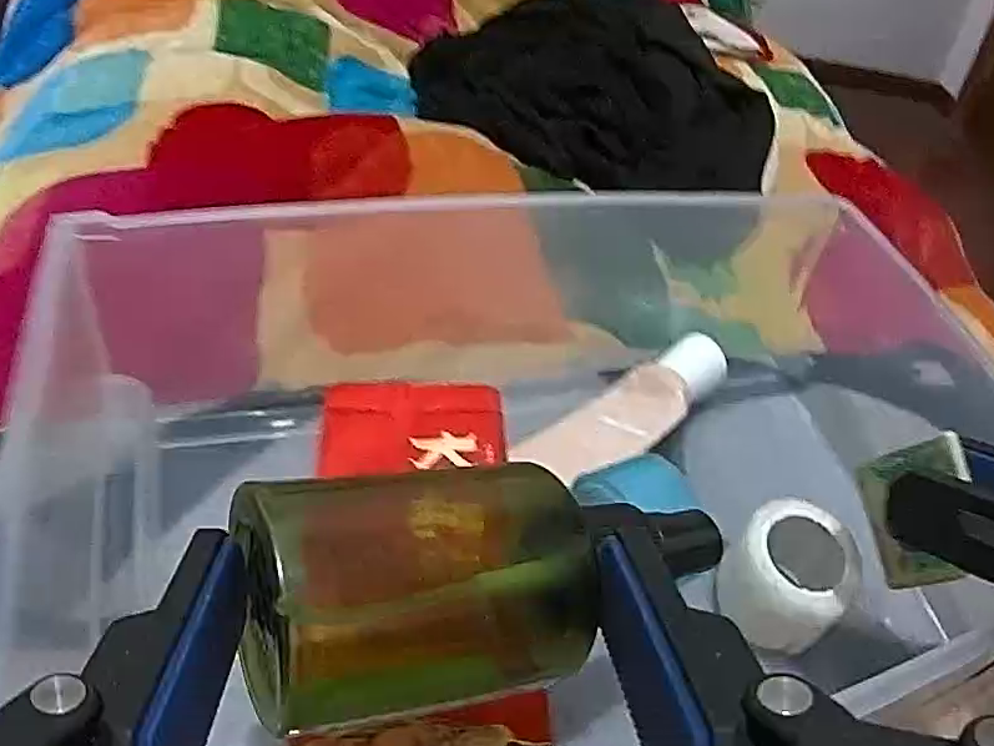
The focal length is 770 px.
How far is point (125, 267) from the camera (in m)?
0.194
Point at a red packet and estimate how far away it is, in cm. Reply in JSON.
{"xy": [378, 428], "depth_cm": 22.1}
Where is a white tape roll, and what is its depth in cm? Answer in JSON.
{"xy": [787, 580], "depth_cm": 17.9}
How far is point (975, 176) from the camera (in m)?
1.715
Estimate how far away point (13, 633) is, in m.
0.104
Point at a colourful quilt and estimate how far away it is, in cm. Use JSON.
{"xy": [220, 28], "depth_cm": 55.9}
